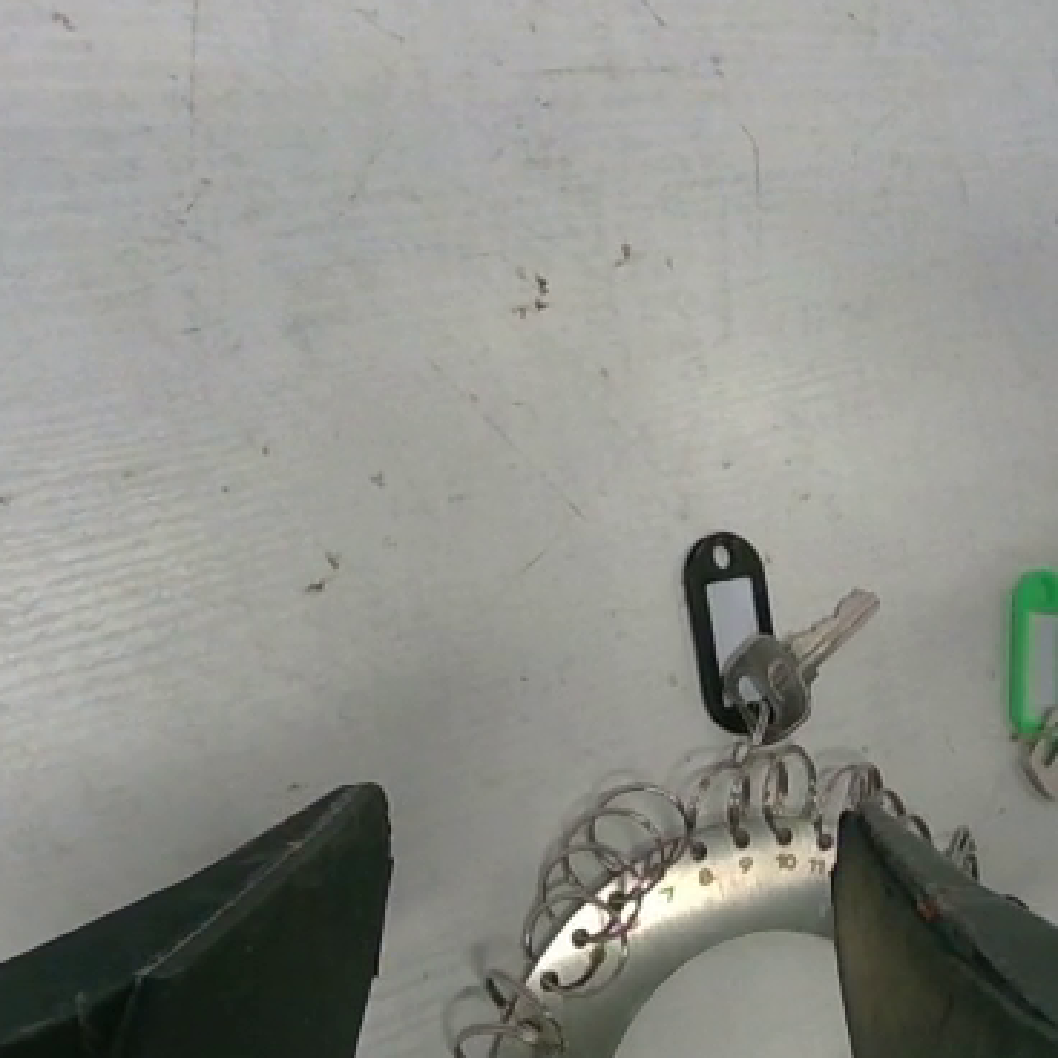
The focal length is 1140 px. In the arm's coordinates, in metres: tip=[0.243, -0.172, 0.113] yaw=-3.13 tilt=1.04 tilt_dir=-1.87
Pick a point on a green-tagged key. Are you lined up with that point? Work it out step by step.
Green-tagged key: at (1042, 602)
Spot straight below the gripper: (408, 799)
Offset right in the image ≈ 0.178 m
Offset up in the image ≈ 0.055 m
Image right, in the arm's axes = (cos(yaw), sin(yaw)) = (cos(-3.13), sin(-3.13)) = (-1.000, -0.012)
Image up, in the arm's axes = (-sin(yaw), cos(yaw)) = (0.012, -1.000)
Move = offset right × image right + offset up × image up = 0.178 × (-1.000, -0.012) + 0.055 × (0.012, -1.000) = (-0.177, -0.057) m
New position = tip + move = (0.243, -0.172) + (-0.177, -0.057) = (0.066, -0.229) m
Distance to move = √((-0.177)² + (-0.057)²) = 0.186 m
Lined up (within 0.02 m)? 0.186 ≥ 0.02, so no
